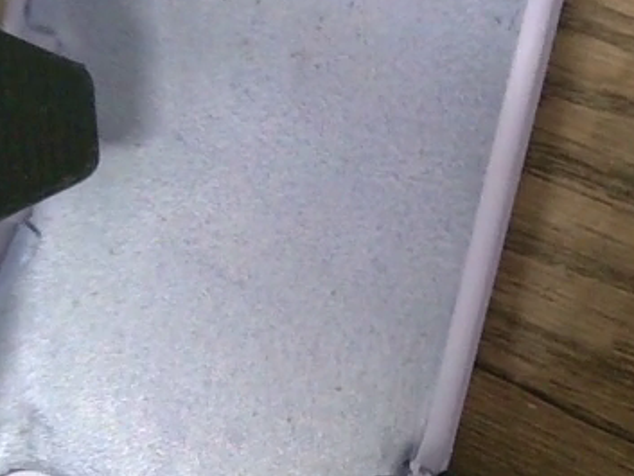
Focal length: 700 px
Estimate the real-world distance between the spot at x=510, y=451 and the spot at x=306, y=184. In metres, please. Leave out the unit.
0.047
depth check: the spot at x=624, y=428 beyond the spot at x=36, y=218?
No
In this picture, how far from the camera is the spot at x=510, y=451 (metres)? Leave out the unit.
0.091
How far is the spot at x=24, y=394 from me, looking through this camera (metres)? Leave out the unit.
0.123
